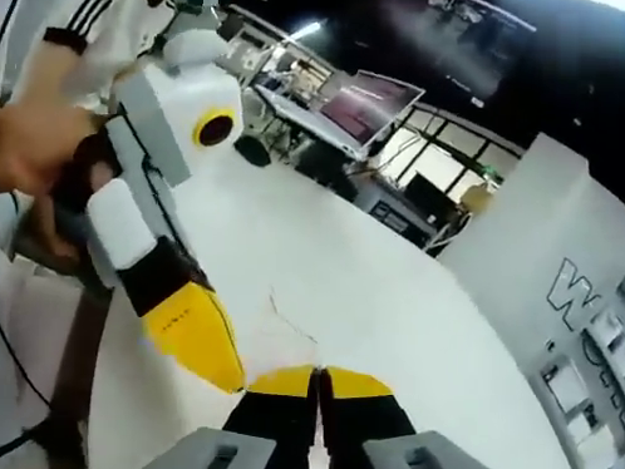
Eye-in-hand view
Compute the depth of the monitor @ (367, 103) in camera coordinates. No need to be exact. Roughly 69cm
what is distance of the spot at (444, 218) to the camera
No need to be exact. Roughly 264cm
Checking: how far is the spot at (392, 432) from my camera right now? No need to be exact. Roughly 6cm
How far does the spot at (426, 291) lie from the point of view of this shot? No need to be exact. Roughly 60cm
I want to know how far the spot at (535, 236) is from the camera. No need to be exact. Roughly 202cm
